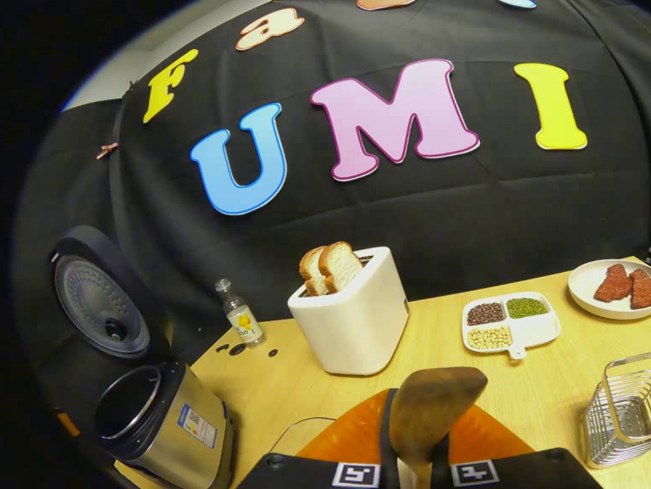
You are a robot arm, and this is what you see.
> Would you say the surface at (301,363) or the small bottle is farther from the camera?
the small bottle
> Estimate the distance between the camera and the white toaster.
Depth: 0.361 m.
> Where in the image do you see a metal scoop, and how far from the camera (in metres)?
I can't find the metal scoop in this picture.
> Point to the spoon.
(431,405)
